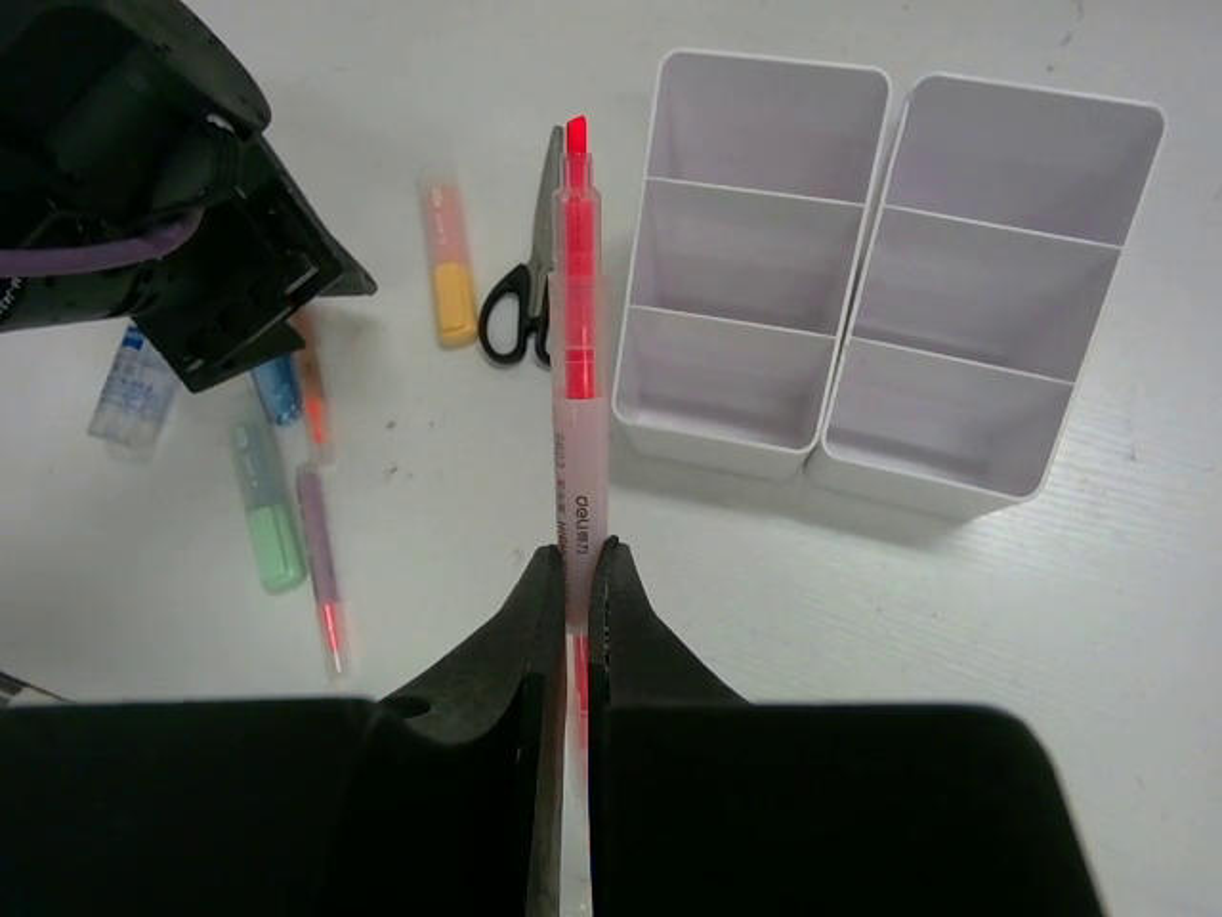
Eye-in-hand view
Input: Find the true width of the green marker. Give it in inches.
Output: 1.0 inches
